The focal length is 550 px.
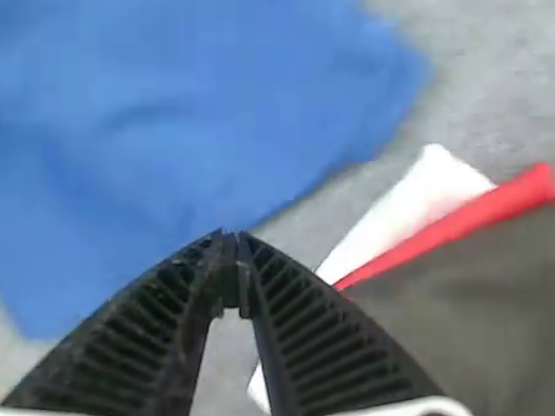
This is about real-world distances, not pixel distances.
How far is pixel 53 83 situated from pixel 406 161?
15.7 centimetres

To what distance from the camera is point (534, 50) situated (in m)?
0.247

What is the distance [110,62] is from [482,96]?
0.537 feet

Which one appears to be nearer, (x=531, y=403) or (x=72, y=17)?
(x=72, y=17)

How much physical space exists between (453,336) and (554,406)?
0.052m

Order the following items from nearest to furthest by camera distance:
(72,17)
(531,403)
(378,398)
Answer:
1. (378,398)
2. (72,17)
3. (531,403)

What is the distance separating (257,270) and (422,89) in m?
0.157

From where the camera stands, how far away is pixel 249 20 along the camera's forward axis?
223 millimetres

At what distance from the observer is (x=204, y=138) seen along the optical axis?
23.7 cm

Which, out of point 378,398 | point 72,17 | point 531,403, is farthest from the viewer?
point 531,403

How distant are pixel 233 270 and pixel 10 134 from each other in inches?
5.85

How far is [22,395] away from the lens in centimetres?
8.3

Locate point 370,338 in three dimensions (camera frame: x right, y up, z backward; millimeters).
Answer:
(16, -23, -98)

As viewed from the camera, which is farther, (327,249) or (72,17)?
(327,249)

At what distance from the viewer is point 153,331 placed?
0.100 meters

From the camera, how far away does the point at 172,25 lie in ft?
0.719

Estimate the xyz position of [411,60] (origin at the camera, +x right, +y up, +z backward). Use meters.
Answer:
(0.059, 0.064, -0.240)

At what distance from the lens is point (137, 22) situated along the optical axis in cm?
21.7

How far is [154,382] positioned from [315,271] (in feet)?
0.603

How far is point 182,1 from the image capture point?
21.7 centimetres

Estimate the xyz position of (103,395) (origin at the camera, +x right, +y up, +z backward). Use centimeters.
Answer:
(-2.6, -2.8, -8.5)

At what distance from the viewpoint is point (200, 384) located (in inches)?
11.06
